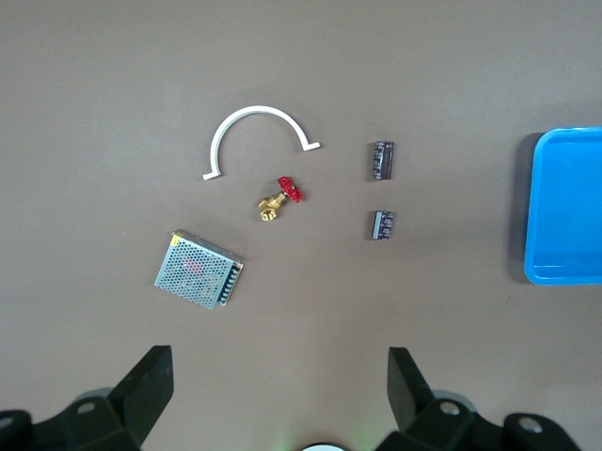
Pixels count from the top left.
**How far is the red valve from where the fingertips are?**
443 mm

